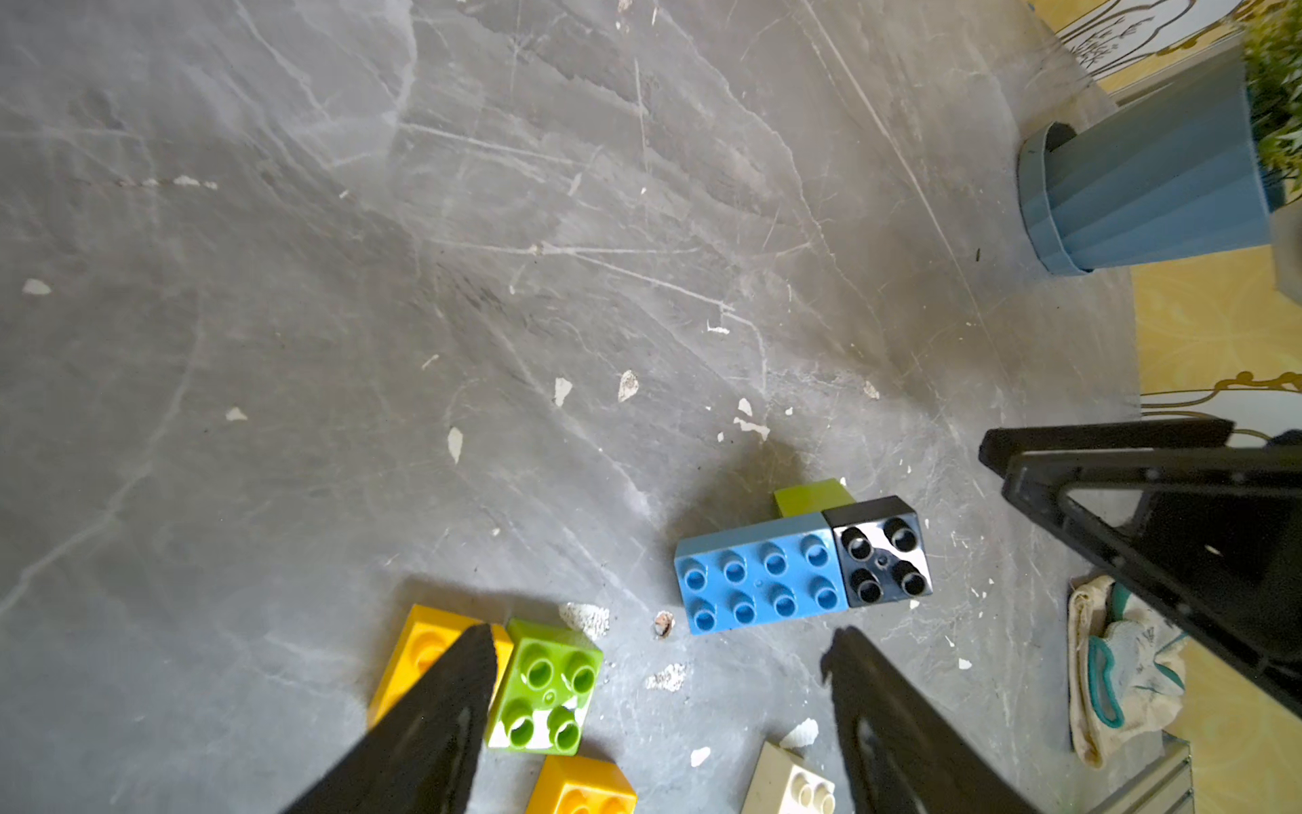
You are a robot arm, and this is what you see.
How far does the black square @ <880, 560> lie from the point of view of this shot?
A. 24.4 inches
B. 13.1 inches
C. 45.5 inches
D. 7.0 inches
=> D
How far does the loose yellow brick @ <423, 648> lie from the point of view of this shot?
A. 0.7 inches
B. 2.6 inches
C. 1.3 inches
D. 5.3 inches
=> D
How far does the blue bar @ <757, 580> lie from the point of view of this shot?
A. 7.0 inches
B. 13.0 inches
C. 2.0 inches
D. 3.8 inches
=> A
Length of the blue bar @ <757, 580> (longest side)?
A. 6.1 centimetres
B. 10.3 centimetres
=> A
